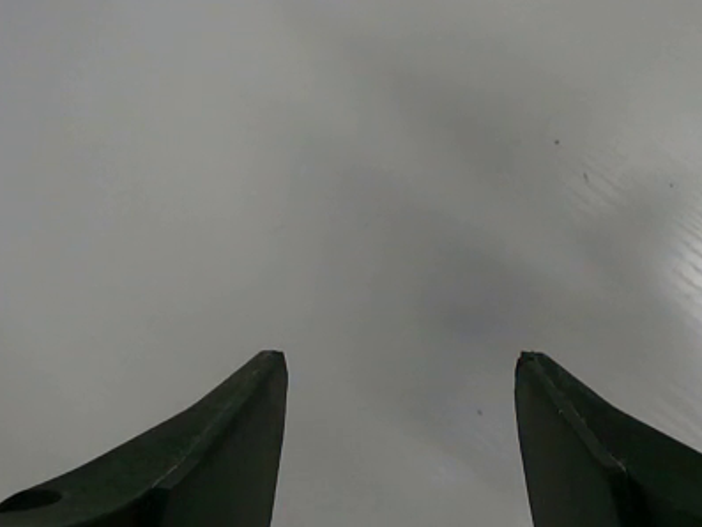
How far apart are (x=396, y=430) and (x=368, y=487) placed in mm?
31

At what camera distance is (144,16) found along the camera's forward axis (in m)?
0.347

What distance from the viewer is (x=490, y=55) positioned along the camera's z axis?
0.929 ft

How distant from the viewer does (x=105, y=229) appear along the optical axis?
362 millimetres

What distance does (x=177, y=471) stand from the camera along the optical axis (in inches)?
3.38

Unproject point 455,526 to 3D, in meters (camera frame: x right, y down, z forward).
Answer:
(0.046, 0.115, 0.300)

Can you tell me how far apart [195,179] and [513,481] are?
20.2cm

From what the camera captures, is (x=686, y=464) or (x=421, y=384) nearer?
(x=686, y=464)

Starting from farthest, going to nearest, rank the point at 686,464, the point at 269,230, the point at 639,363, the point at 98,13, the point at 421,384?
the point at 98,13
the point at 269,230
the point at 421,384
the point at 639,363
the point at 686,464

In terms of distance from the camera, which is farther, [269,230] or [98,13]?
[98,13]

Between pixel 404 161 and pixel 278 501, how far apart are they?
6.69 inches

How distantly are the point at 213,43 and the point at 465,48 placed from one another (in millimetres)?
122

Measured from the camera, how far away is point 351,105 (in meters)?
0.308

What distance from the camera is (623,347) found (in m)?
0.269

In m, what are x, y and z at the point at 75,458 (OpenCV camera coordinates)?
(-0.145, 0.103, 0.378)

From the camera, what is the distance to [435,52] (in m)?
0.292

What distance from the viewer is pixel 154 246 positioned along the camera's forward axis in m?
0.351

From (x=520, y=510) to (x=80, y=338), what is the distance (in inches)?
9.31

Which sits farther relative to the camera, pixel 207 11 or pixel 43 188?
pixel 43 188

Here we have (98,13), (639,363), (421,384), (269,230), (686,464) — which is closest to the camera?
(686,464)

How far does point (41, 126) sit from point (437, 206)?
0.712ft

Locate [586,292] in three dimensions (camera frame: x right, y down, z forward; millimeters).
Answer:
(95, 12, 273)

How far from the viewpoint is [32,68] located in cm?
37.5
